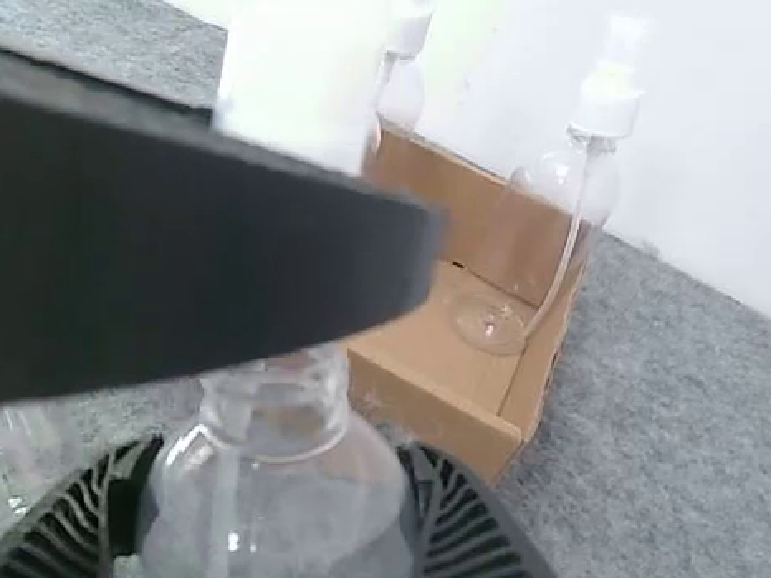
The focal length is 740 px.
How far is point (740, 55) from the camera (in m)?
0.382
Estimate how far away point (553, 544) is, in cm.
27.3
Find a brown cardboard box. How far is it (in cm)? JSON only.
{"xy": [487, 416], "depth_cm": 23.9}
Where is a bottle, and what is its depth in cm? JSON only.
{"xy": [556, 204], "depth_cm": 30.8}
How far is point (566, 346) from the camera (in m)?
0.363
